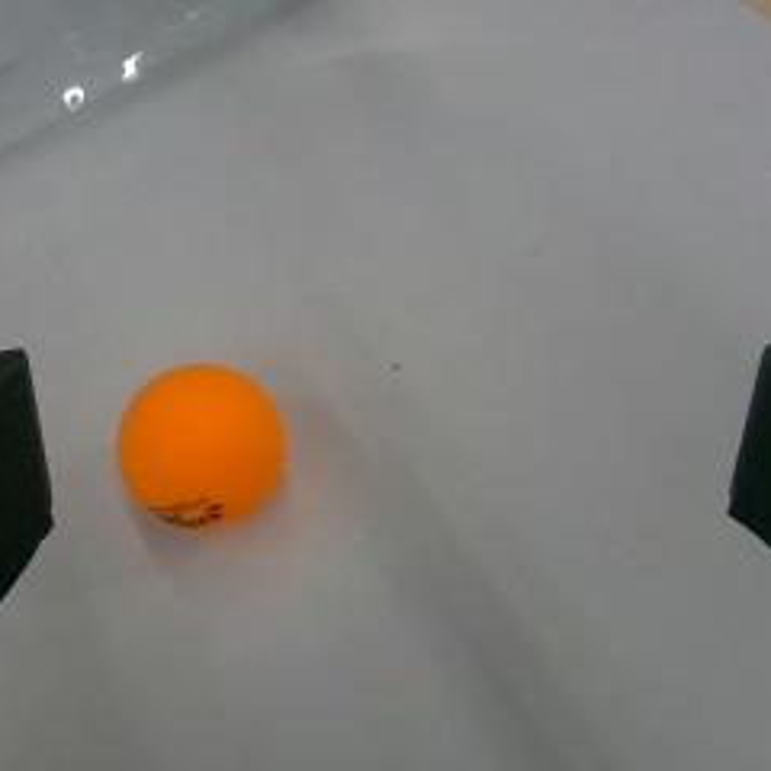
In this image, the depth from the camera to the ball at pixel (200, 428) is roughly 15 cm.
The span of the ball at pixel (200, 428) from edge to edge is 4 cm.
